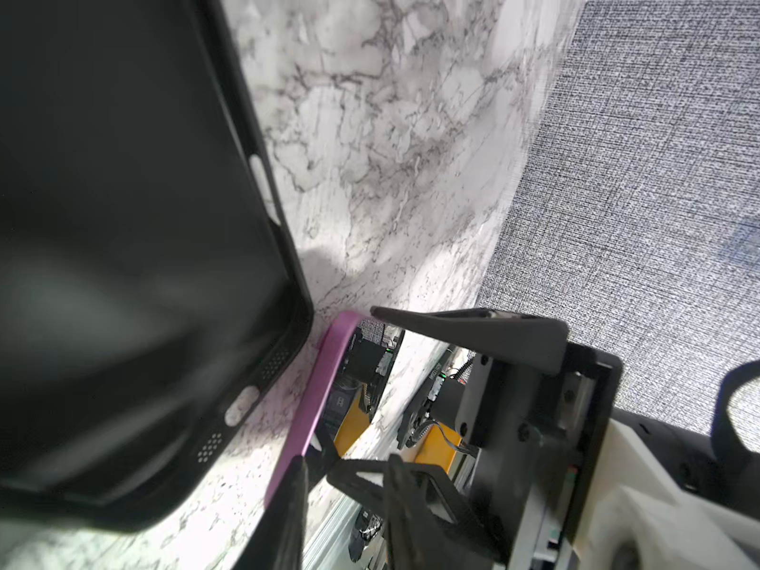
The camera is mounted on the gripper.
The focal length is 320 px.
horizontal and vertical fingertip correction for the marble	Right 2.4 cm, up 9.7 cm.
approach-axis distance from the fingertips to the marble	8.2 cm.
